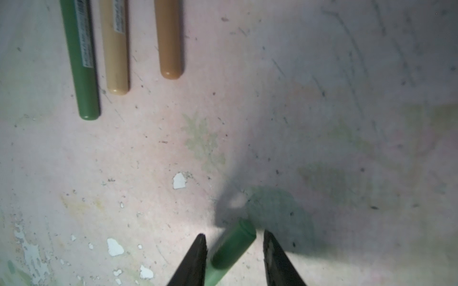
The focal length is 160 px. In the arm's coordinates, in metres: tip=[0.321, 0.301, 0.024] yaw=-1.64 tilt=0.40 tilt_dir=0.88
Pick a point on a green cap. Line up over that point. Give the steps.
Green cap: pixel (232, 247)
Where the gripper would land: (231, 242)
Offset right in the image ≈ 0.003 m
Offset up in the image ≈ 0.002 m
Image right, in the arm's axes = (cos(yaw), sin(yaw)) = (cos(-1.64), sin(-1.64)) = (-0.069, -0.998)
Image up, in the arm's axes = (-sin(yaw), cos(yaw)) = (0.998, -0.069)
Move = offset right × image right + offset up × image up = 0.003 × (-0.069, -0.998) + 0.002 × (0.998, -0.069) = (0.002, -0.003) m
Goal = tip + move = (0.321, 0.301) + (0.002, -0.003) = (0.323, 0.298) m
Distance to move = √(0.002² + (-0.003)²) = 0.004 m
Lined up to begin with (within 0.02 m)? 0.004 < 0.02, so yes
